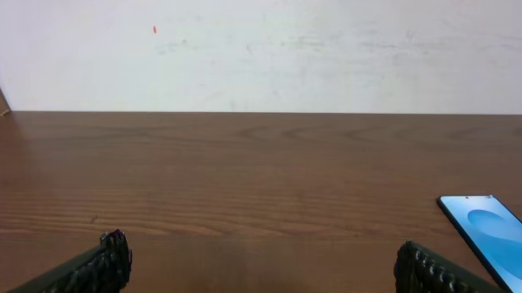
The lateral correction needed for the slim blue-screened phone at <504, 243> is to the right.
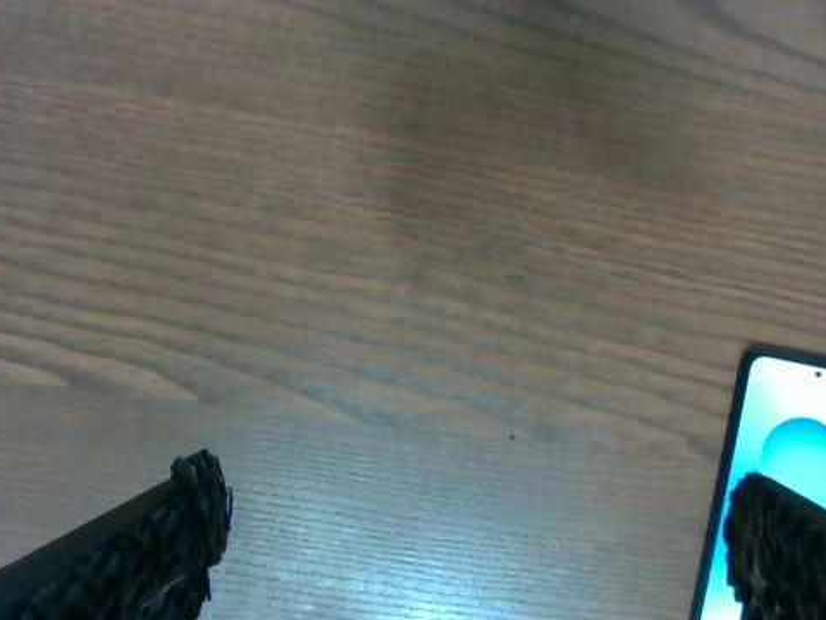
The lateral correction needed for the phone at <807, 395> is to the right.
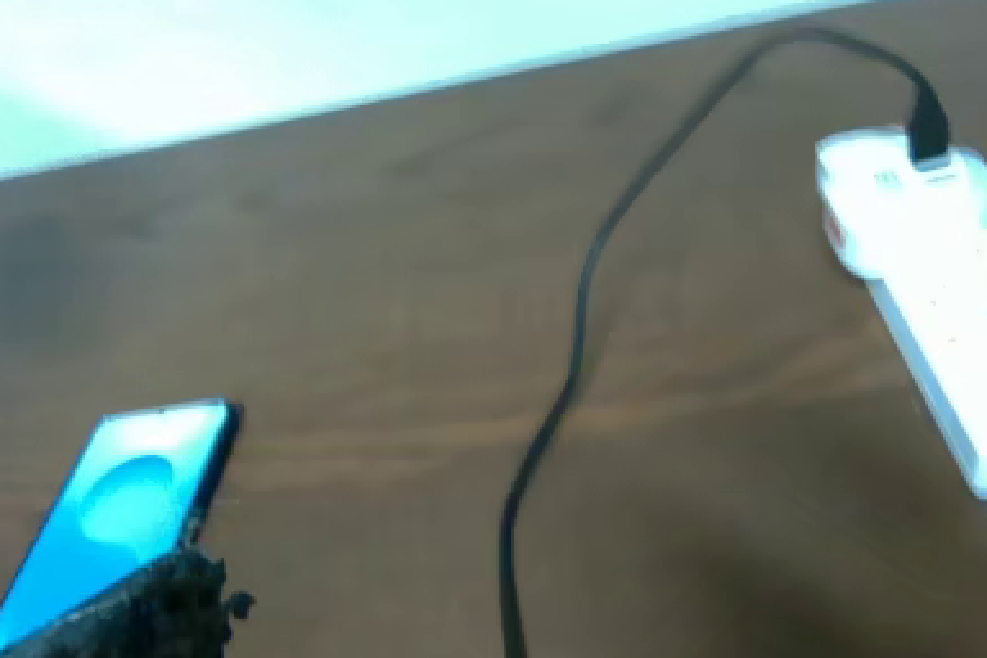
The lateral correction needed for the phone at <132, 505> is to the left.
